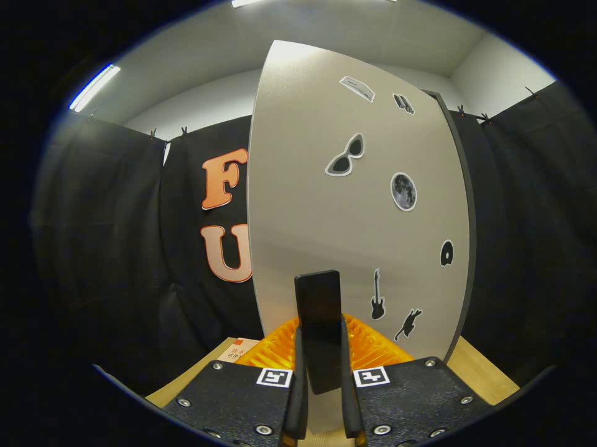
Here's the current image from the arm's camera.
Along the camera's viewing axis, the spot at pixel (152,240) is 82 cm out.
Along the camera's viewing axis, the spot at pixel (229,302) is 79 cm out.
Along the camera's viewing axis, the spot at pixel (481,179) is 64 cm out.
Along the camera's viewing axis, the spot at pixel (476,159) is 64 cm out.
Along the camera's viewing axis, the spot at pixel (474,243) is 23 cm out.
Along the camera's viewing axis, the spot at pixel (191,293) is 82 cm out.
